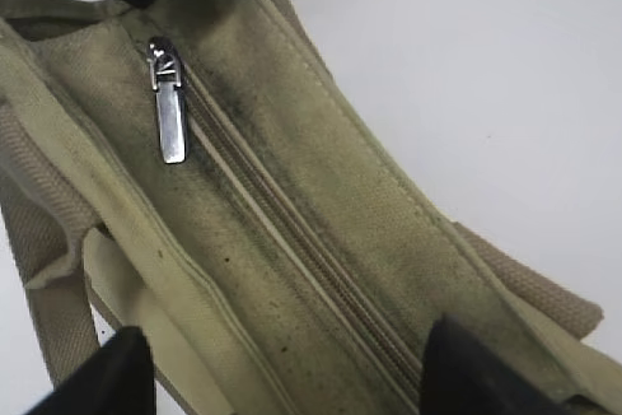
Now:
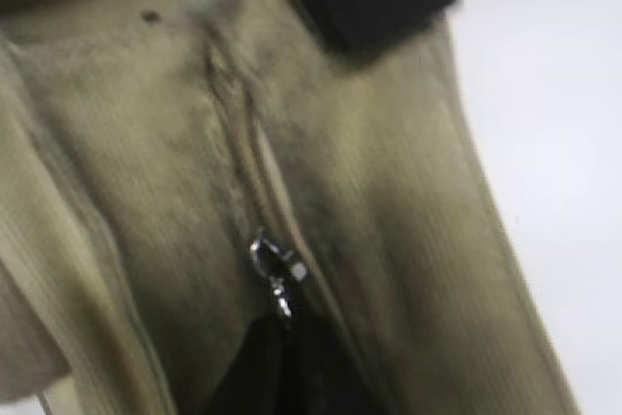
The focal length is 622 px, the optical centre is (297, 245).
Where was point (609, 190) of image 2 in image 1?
[551, 91]
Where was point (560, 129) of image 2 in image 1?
[494, 57]
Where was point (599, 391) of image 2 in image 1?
[607, 258]
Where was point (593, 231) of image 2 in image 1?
[548, 127]
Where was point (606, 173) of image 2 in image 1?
[543, 79]
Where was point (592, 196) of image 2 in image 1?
[538, 100]
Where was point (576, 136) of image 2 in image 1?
[510, 59]
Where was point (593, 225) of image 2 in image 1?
[547, 123]
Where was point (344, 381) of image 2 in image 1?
on the gripper
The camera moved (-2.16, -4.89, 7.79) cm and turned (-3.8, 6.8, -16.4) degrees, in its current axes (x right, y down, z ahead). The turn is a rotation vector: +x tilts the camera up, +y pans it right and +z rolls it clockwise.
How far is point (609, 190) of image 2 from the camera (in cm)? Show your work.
In image 1: (551, 91)
Lens distortion: small
Without the rotation = (551, 91) rotated by (3.8, -6.8, 16.4) degrees = (510, 121)
Disparity in x = 510 − 609 = -99 px
Pixels from centre = 510 − 297 = 213 px
Depth = (focal length × move right − pixels from centre × move ahead) ÷ disparity = (622 × (-2.16) − 213 × 7.79) ÷ (-99) = (-1343.52 − 1659.27) ÷ (-99) = -3002.79 ÷ (-99) = 30.3 cm
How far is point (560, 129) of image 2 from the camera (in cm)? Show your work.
In image 1: (494, 57)
Lens distortion: small
Without the rotation = (494, 57) rotated by (3.8, -6.8, 16.4) degrees = (469, 71)
Disparity in x = 469 − 560 = -91 px
Pixels from centre = 469 − 297 = 172 px
Depth = (focal length × move right − pixels from centre × move ahead) ÷ disparity = (622 × (-2.16) − 172 × 7.79) ÷ (-91) = (-1343.52 − 1339.88) ÷ (-91) = -2683.4 ÷ (-91) = 29.5 cm
